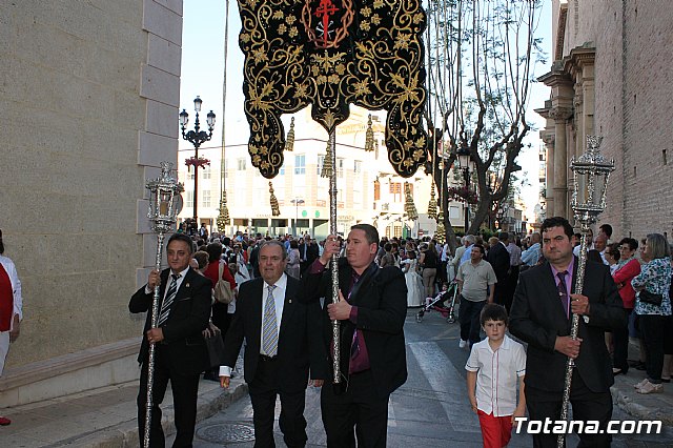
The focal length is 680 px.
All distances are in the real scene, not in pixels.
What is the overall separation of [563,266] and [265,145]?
10.3 feet

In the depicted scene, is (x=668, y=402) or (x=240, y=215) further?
(x=240, y=215)

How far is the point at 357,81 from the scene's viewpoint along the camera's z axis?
6371mm

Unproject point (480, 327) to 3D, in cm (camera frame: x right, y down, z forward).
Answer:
(241, 174, 1148)

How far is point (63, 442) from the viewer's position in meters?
5.90

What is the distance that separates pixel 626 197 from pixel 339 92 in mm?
15590

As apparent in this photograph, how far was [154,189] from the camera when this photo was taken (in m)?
6.05

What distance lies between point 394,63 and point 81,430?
14.6 feet

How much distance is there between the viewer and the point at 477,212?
22359 millimetres

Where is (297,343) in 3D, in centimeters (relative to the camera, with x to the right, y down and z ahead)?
(-30, 91, 522)

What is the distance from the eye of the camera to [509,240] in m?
18.1

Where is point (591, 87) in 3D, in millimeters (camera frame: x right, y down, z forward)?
(9892, -5282, 26516)

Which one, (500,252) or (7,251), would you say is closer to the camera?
(7,251)

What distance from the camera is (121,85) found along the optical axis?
8.44 meters

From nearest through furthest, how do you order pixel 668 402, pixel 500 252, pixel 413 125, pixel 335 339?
pixel 335 339, pixel 413 125, pixel 668 402, pixel 500 252

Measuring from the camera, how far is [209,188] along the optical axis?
55.2m

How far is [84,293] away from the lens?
25.9 ft

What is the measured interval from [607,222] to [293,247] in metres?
10.5

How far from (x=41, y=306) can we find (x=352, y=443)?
161 inches

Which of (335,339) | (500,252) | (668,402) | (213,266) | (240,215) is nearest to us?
(335,339)

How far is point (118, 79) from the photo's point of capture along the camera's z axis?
8.39 m

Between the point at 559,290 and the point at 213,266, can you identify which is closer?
the point at 559,290

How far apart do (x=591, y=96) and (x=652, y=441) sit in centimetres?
2208
